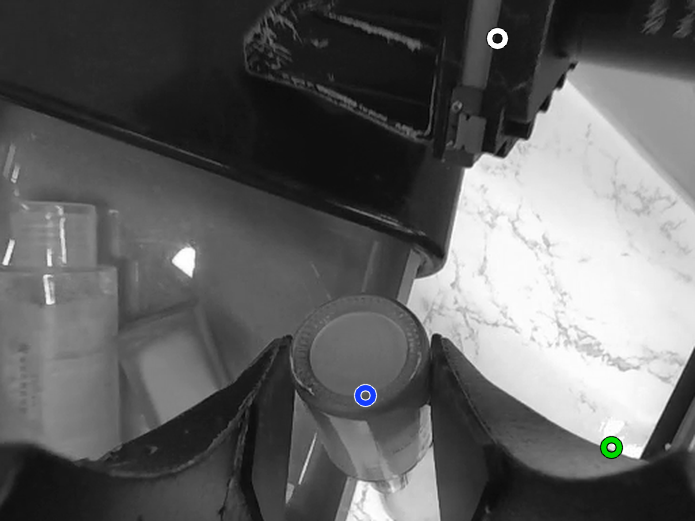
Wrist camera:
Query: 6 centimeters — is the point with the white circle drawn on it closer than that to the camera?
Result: No.
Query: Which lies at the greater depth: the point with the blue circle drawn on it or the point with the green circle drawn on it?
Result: The point with the green circle drawn on it.
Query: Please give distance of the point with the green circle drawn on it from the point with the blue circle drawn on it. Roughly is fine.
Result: 38 centimeters.
